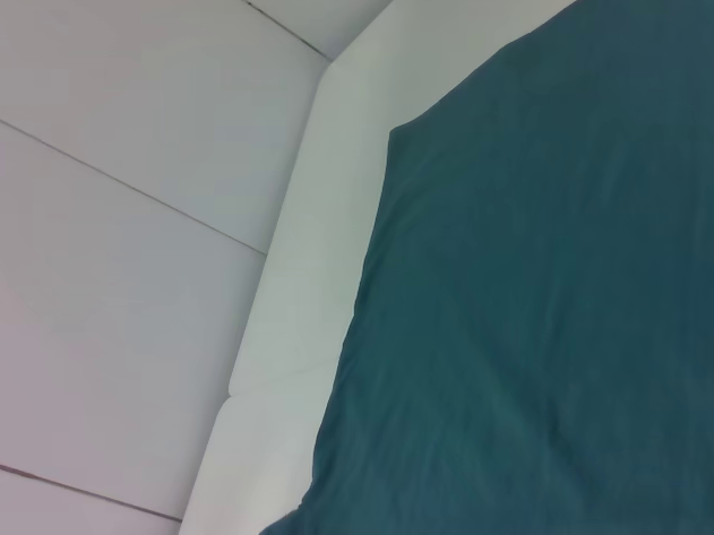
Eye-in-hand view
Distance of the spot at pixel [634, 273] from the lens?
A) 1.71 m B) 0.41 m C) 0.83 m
B)

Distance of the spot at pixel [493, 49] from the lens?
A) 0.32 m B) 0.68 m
B)

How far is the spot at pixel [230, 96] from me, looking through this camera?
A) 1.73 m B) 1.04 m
B)

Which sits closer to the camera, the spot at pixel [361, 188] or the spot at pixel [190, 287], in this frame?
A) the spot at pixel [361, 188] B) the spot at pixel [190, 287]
A)

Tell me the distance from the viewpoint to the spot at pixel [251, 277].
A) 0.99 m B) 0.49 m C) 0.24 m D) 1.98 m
A)

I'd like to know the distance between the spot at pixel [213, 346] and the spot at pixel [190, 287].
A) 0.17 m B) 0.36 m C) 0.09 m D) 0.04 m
C)

